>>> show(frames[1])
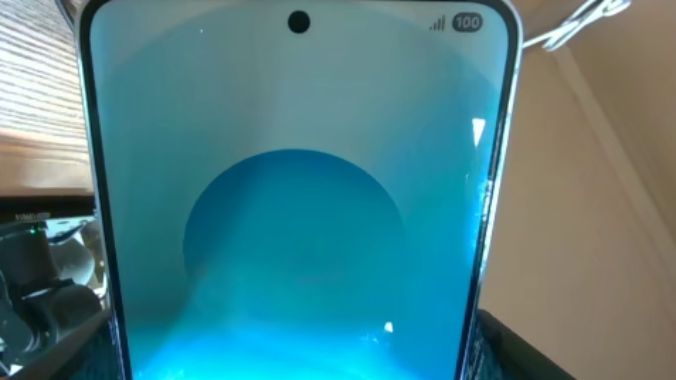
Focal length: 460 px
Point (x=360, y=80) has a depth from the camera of 3 in.
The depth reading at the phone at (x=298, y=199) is 3 in.
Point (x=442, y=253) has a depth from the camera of 3 in.
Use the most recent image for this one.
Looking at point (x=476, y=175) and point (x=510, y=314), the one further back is point (x=510, y=314).
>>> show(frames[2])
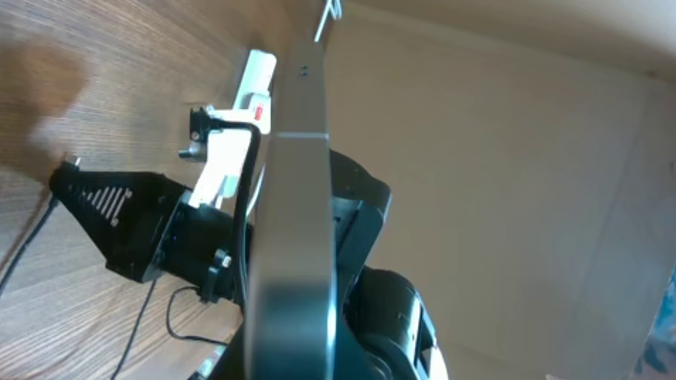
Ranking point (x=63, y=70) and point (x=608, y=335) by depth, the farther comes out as point (x=608, y=335).
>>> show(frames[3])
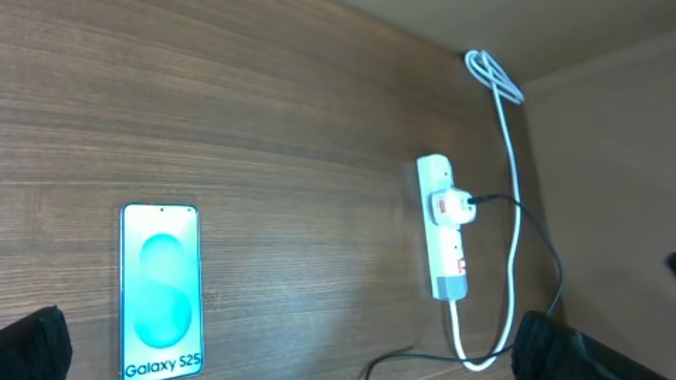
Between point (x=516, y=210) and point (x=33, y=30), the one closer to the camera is point (x=33, y=30).
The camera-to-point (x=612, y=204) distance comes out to 34 in.
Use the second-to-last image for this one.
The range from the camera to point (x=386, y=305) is 12 in.
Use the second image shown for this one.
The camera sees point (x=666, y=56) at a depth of 32 in.
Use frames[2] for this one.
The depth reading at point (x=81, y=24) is 11 in.
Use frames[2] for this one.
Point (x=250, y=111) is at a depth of 23 in.
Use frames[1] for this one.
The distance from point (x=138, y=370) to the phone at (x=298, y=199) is 2 in.
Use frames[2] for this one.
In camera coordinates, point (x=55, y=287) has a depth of 14 in.
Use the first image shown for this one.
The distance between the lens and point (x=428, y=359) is 4 in.
